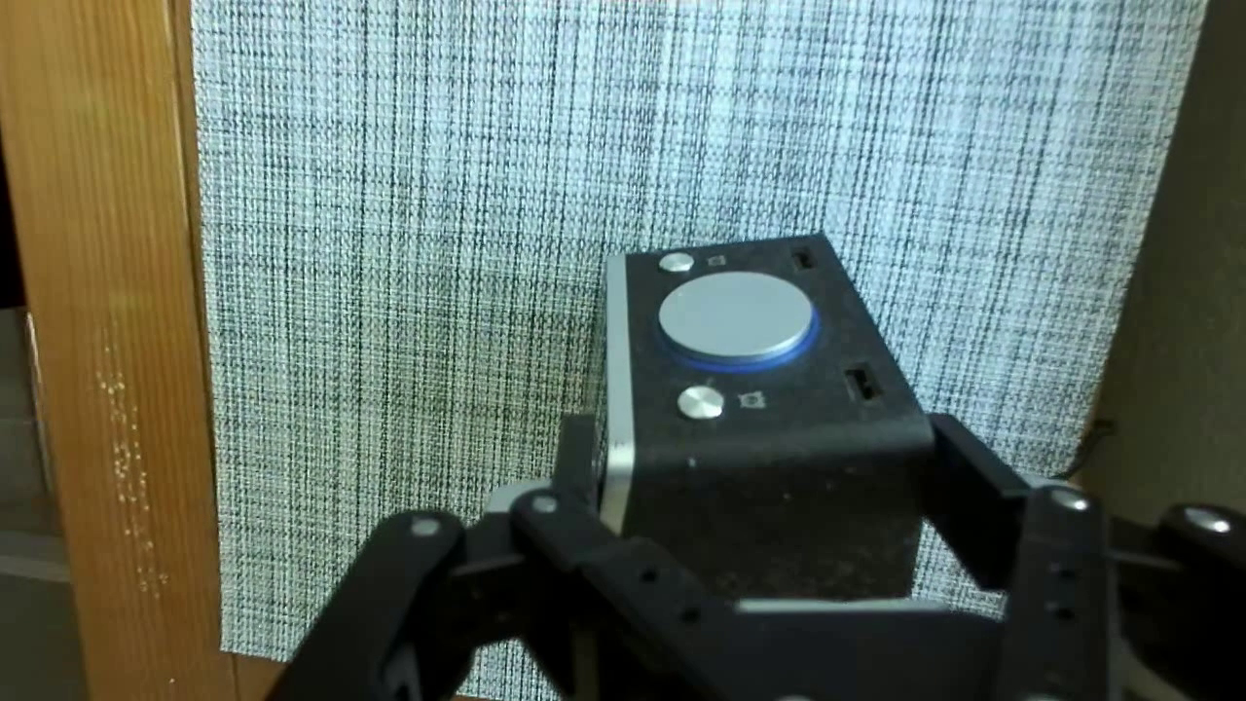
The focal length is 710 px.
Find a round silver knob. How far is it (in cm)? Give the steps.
Pixel: (736, 314)
Edges: (661, 306), (811, 323)
Span in pixels = √((811 - 661)² + (323 - 306)²) = 151 px
Real span ≈ 3.7 cm
Depth = focal length · real span / span in pixels = 710 · 3.7 / 151 = 17.4 cm
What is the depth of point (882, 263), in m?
0.24
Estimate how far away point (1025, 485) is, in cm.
12.4
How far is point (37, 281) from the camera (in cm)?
29.3
